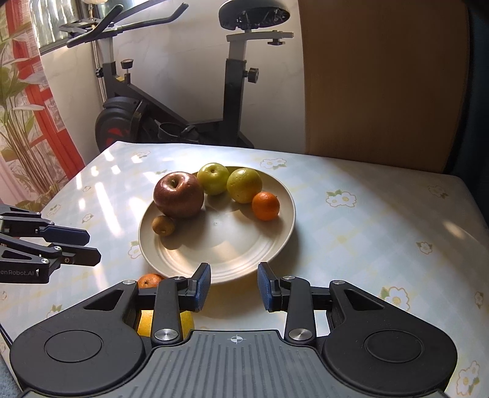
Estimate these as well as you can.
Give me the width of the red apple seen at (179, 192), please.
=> Maybe 6.5 centimeters.
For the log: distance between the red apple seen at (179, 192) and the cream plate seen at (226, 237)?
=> Just about 7.9 centimeters.
